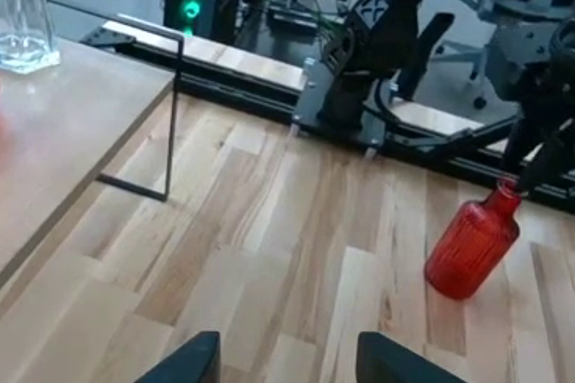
Not the length, the width: how wide is the red vase @ [482, 233] in meters? No need to be exact. Format: JSON
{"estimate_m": 0.06}
Looking at this picture, how long is the red vase @ [482, 233] in meters? No need to be exact. Format: JSON
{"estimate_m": 0.12}
Depth to the red vase @ [482, 233], please. Give it in meters. No need to be exact. Format: JSON
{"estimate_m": 0.48}
